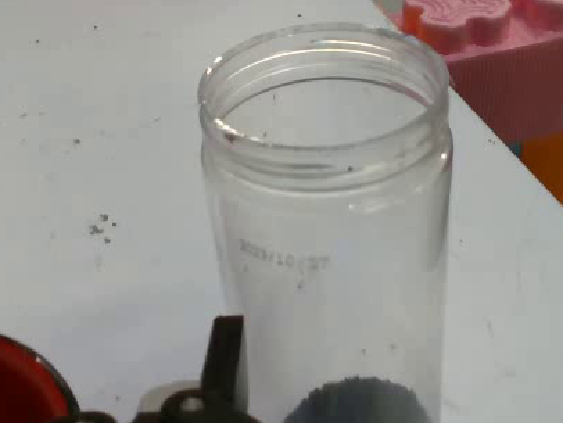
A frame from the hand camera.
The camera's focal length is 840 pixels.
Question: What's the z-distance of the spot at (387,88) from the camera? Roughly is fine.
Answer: 0.22 meters

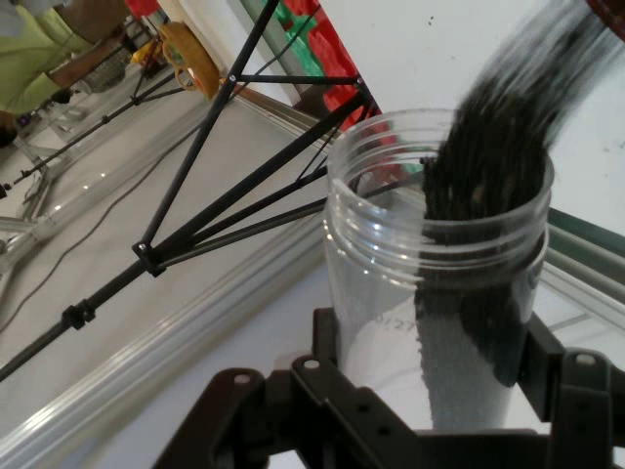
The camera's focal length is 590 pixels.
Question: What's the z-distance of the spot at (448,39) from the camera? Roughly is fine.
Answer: 0.51 meters

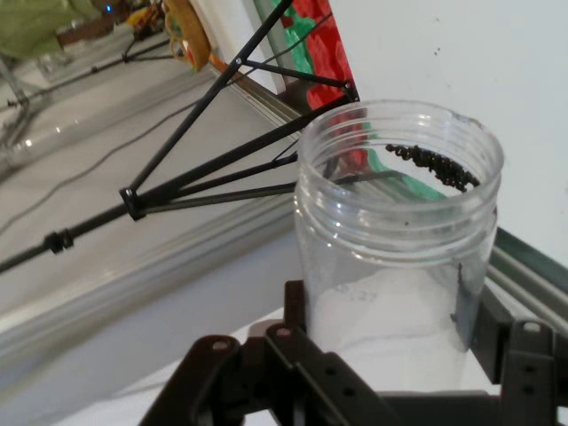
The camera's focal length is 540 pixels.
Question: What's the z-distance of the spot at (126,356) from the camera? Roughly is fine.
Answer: 1.00 meters

